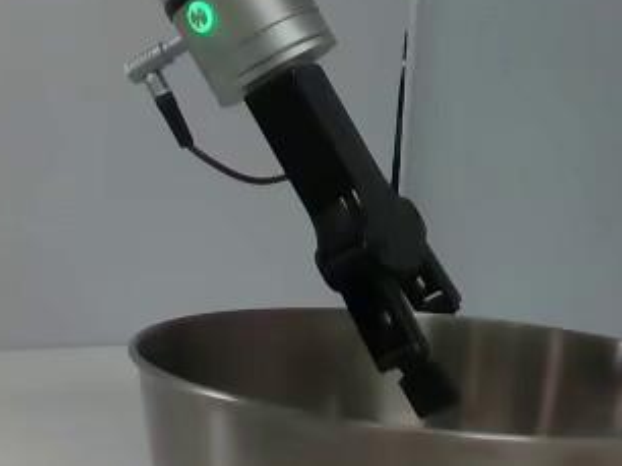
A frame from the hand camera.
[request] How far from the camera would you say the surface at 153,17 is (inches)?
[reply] It's about 35.2 in away.
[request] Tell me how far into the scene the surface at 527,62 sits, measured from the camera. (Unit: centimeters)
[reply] 88.2 cm or so.
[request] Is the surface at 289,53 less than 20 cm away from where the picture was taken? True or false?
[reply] False
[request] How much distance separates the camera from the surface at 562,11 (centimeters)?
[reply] Looks like 85.4 cm.
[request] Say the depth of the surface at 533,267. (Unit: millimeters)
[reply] 889 mm from the camera.
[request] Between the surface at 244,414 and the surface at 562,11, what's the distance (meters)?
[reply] I'd say 0.572 m.
